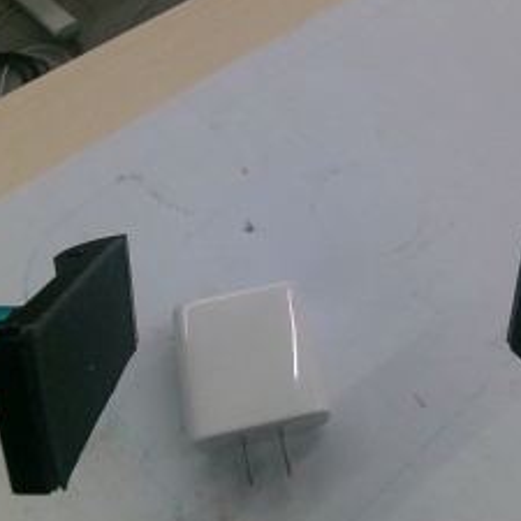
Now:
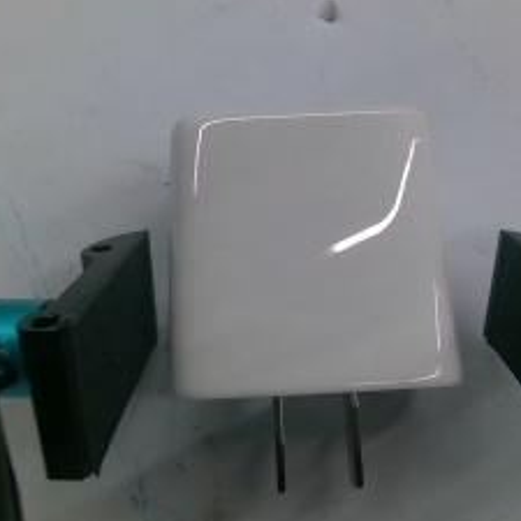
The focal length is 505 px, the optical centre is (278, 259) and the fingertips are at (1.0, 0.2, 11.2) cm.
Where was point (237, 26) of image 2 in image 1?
[198, 244]
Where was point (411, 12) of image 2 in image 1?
[293, 219]
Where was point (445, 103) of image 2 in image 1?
[318, 266]
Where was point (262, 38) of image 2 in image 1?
[213, 248]
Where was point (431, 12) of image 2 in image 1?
[304, 217]
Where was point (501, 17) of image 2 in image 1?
[343, 213]
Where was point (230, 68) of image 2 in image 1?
[197, 268]
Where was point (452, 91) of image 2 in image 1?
[321, 259]
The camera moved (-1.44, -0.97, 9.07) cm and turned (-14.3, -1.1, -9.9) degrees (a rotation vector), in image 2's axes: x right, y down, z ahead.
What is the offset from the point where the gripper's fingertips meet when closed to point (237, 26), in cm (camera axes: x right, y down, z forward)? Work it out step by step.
In image 1: (198, 244)
Lens distortion: small
Corrected for the turn = (198, 244) rotated by (14.3, 1.1, 9.9) degrees = (220, 101)
Parallax in y = 101 − 26 = 75 px
Pixels from centre = 101 − 259 = -158 px
Depth = (focal length × move down − pixels from centre × move ahead) ÷ parallax = (505 × (-0.97) − (-158) × 9.07) ÷ 75 = (-489.85 − (-1433.06)) ÷ 75 = 943.21 ÷ 75 = 12.6 cm
Right of the camera = (x − centre x) × depth ÷ focal length = (237 − 278) × 12.6 ÷ 505 = -1.0 cm
Down from the camera = (y − centre y) × depth ÷ focal length = (26 − 259) × 12.6 ÷ 505 = -5.8 cm
Offset = (right, down, depth) − fingertips = (-1.0, -5.8, 12.6) − (1.0, 0.2, 11.2) = (-2.0, -6.0, 1.4) cm
If I closed now, would that point be between the fingertips? no
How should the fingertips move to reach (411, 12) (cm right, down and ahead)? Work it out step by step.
In image 1: (293, 219)
Lens distortion: small
Corrected for the turn = (293, 219) rotated by (14.3, 1.1, 9.9) degrees = (322, 92)
Parallax in x = 322 − 411 = -89 px
Pixels from centre = 322 − 278 = 44 px
Depth = (focal length × move right − pixels from centre × move ahead) ÷ parallax = (505 × (-1.44) − 44 × 9.07) ÷ (-89) = (-727.2 − 399.08) ÷ (-89) = -1126.28 ÷ (-89) = 12.7 cm
Right of the camera = (x − centre x) × depth ÷ focal length = (411 − 278) × 12.7 ÷ 505 = 3.3 cm
Down from the camera = (y − centre y) × depth ÷ focal length = (12 − 259) × 12.7 ÷ 505 = -6.2 cm
Offset = (right, down, depth) − fingertips = (3.3, -6.2, 12.7) − (1.0, 0.2, 11.2) = (2.3, -6.4, 1.5) cm
If I closed now, would that point be between the fingertips? no
